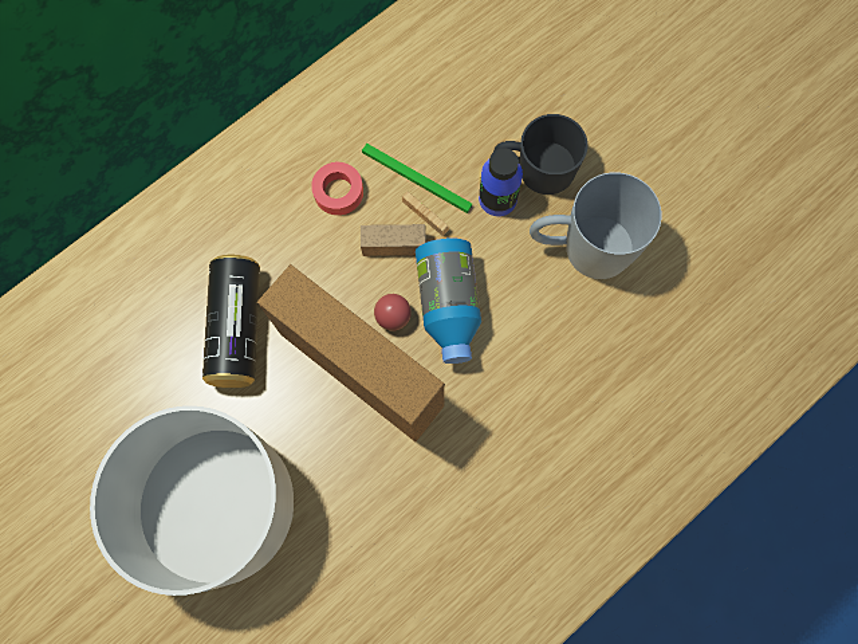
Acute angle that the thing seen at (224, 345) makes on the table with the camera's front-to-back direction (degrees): 2
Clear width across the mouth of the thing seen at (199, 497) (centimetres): 15.9
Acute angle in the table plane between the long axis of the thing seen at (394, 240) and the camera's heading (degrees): 88
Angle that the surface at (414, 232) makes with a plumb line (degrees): 90
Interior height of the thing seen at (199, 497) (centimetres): 11.2
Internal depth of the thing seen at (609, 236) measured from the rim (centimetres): 9.7
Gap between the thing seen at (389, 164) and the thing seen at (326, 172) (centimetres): 2.6
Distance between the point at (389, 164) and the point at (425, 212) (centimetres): 7.6
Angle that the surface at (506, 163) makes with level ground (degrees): 0
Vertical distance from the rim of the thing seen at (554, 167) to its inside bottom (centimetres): 5.4
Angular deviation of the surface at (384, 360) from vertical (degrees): 90
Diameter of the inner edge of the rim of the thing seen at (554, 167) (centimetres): 6.7
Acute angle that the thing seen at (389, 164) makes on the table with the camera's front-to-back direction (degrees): 55
